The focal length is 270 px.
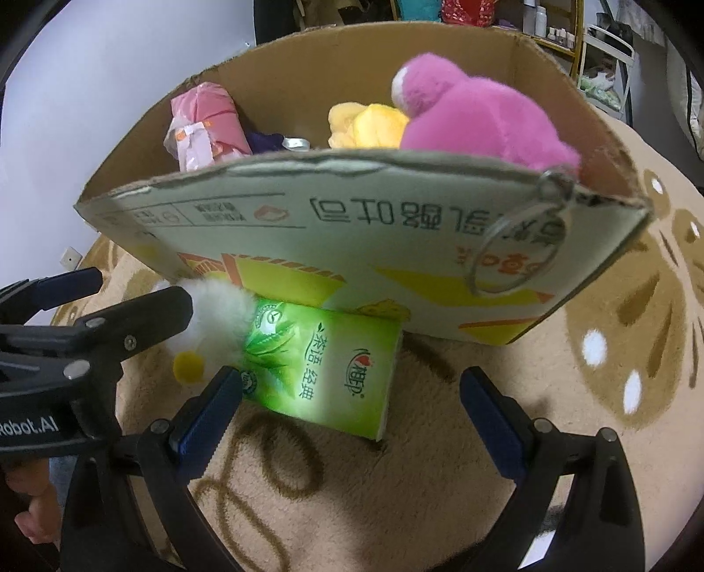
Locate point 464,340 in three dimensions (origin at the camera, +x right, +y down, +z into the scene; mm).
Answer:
(58, 25, 128)

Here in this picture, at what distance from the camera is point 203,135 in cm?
12.7

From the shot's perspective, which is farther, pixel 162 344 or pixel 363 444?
pixel 162 344

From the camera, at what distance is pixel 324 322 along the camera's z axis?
4.79 inches

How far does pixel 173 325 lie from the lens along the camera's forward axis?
91 mm

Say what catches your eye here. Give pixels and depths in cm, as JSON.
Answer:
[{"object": "green tissue pack", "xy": [321, 365], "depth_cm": 11.2}]

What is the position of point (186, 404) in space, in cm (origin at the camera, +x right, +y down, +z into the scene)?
(-5.6, 3.8, 7.5)

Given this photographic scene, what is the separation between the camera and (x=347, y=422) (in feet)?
0.332

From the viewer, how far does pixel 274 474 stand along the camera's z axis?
0.394 feet

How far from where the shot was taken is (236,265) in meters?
0.103

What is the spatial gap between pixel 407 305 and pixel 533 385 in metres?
0.089

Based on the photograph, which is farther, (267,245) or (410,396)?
(410,396)

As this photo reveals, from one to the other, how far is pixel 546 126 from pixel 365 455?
0.500ft

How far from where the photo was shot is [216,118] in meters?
0.140

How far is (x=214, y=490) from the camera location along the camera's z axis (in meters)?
0.117

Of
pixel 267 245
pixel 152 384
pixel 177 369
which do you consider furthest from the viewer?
pixel 152 384

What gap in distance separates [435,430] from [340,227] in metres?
0.109

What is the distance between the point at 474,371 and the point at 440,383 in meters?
0.033
